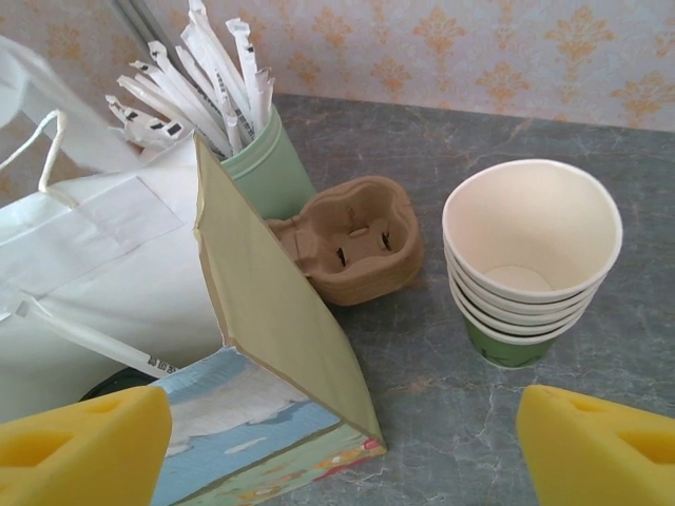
Exercise: find the lateral displacement from the fingertips to the green cup at pixel column 268, row 173. (Unit: inches) -> 2.7 left
which direction should the robot hand go, and how much, to face the paper bag at pixel column 272, row 413 straight on
(Unit: inches) -> 1.2 left, then 2.7 down
8 inches forward along the gripper axis — would that still leave it short of the green cup at pixel column 268, row 173? True or false? -> True.
